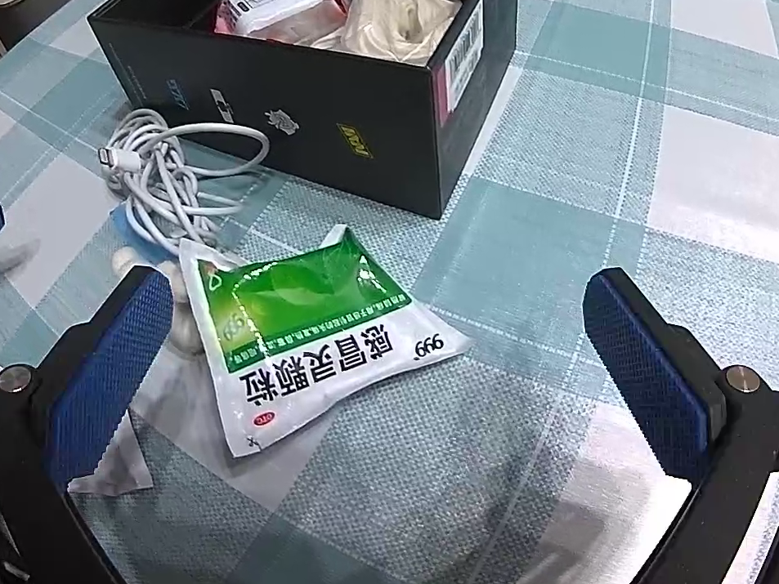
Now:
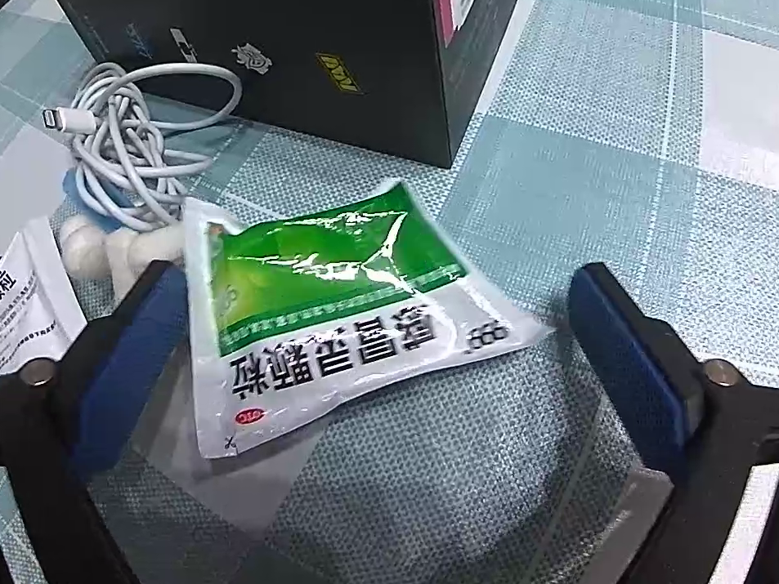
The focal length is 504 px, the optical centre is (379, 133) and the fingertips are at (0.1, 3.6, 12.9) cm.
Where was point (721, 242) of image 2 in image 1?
[660, 288]
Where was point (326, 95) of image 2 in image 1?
[340, 156]
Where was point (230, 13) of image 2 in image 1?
[265, 85]
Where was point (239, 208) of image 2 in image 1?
[263, 244]
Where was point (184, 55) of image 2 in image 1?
[221, 113]
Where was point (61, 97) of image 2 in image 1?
[95, 132]
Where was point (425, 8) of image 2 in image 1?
[426, 101]
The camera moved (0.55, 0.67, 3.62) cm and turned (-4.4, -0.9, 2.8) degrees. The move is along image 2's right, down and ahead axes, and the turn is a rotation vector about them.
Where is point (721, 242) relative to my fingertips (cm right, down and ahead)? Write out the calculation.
In image 1: (660, 288)
Lens distortion: too large to triangulate
Estimated depth ≈ 12.2 cm
Right of the camera ≈ 10.2 cm
Down from the camera ≈ 3.3 cm
Offset = (right, down, depth) - fingertips = (10.2, 3.3, 12.2) - (0.1, 3.6, 12.9) = (10.1, -0.3, -0.7) cm
Would the fingertips close on that exact spot? no
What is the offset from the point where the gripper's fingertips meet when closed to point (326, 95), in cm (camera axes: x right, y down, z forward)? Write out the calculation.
In image 1: (340, 156)
Lens distortion: small
Corrected for the turn = (340, 156) rotated by (4.4, 0.9, -2.8) degrees = (348, 119)
Parallax in y = 119 - 95 = 24 px
Pixels from centre = 119 - 133 = -14 px
Depth = (focal length · move down - pixels from centre · move ahead) / parallax = (504 · 0.67 - (-14) · 3.62) / 24 = (337.68 - (-50.68)) / 24 = 388.36 / 24 = 16.2 cm
Right of the camera = (x - centre x) · depth / focal length = (326 - 379) · 16.2 / 504 = -1.7 cm
Down from the camera = (y - centre y) · depth / focal length = (95 - 133) · 16.2 / 504 = -1.2 cm
Offset = (right, down, depth) - fingertips = (-1.7, -1.2, 16.2) - (0.1, 3.6, 12.9) = (-1.8, -4.8, 3.3) cm
Would the fingertips close on that exact spot? no
